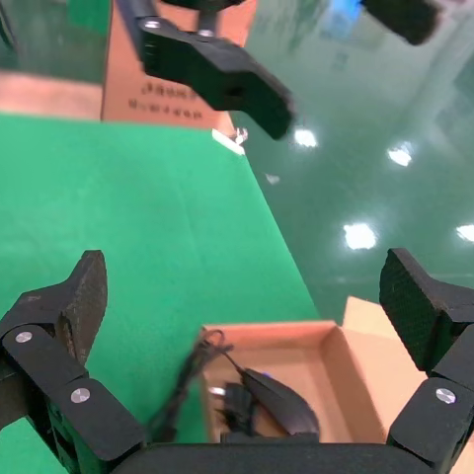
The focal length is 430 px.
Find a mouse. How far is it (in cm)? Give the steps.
Position in the image: (278, 399)
Endpoints: (249, 369), (312, 433)
Size in pixels = sqrt((312 - 249)^2 + (433 - 369)^2) = 90 px
Real size ≈ 9.3 cm
Distance = focal length * real size / size in pixels = 430 * 9.3 / 90 = 44.4 cm
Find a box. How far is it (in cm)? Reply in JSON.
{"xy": [343, 364], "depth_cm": 52.9}
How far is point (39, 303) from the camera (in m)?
0.112
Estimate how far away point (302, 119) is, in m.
2.350
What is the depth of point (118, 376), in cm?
47.0
